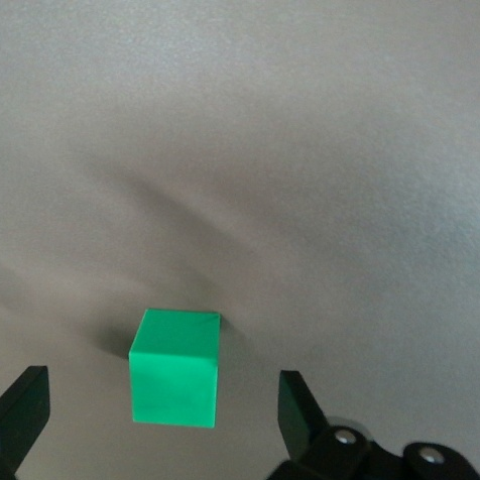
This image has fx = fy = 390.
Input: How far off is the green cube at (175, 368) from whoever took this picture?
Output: About 14.0 cm.
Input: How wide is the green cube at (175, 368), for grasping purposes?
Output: About 3.2 cm.
